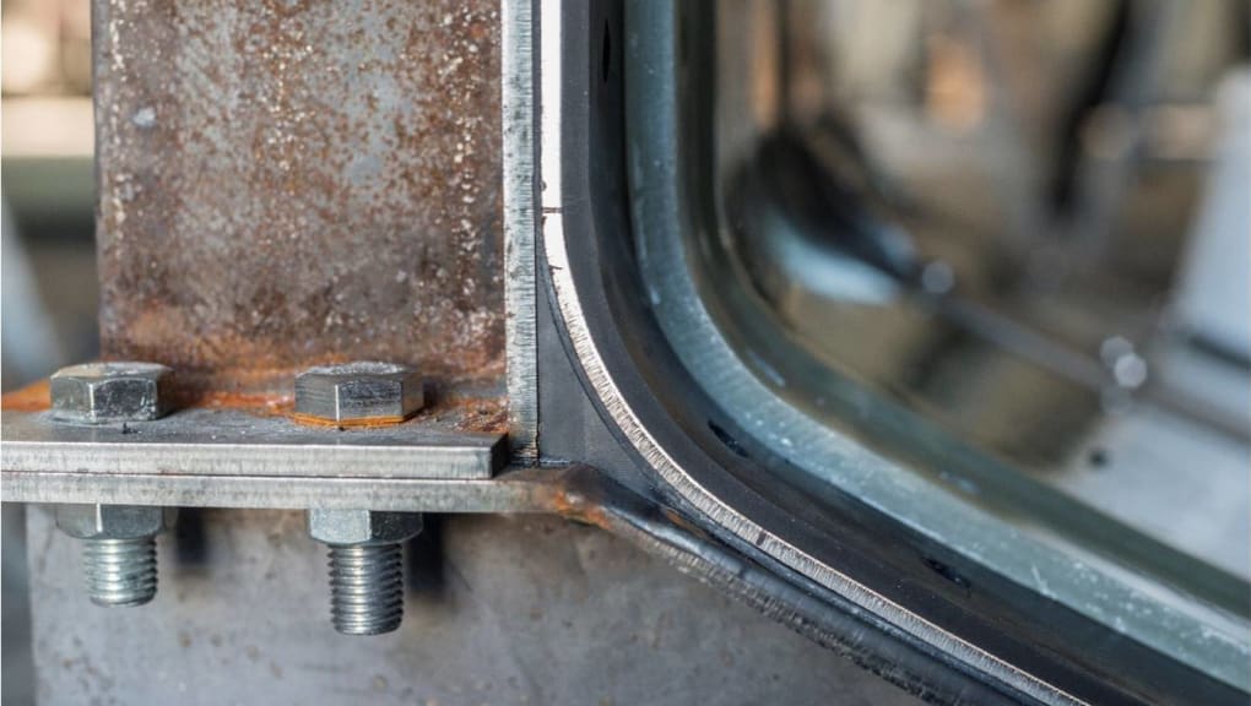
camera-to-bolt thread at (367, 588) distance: 30 centimetres.
